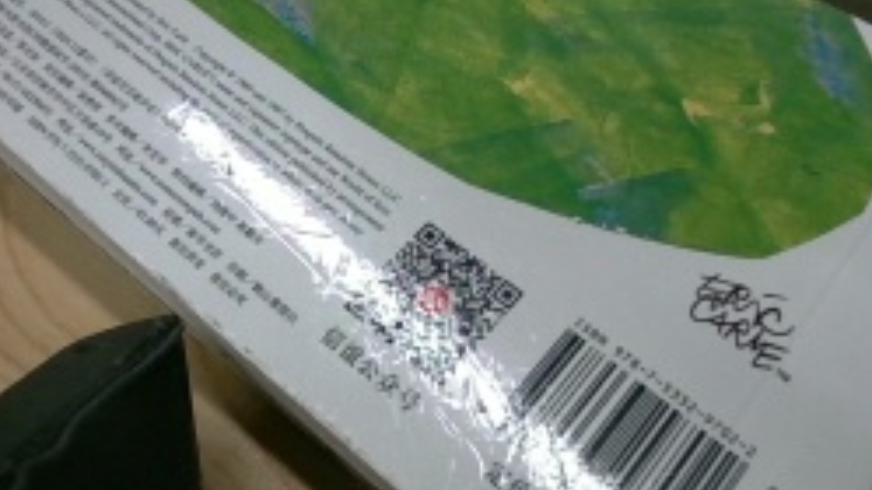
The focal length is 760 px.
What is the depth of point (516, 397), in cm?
8.0
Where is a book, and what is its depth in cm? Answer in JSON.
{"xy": [572, 155], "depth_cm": 9.3}
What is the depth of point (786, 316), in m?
0.084
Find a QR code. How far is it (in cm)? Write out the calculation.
Pixel: (439, 302)
Edges: (389, 259), (478, 338)
Span in the image = sqrt((478 - 389)^2 + (338 - 259)^2) = 119 px
Physical span ≈ 1.4 cm
Depth = focal length * physical span / span in the image = 760 * 1.4 / 119 = 8.9 cm
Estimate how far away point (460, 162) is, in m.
0.092
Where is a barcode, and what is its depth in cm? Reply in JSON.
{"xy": [663, 463], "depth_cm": 7.7}
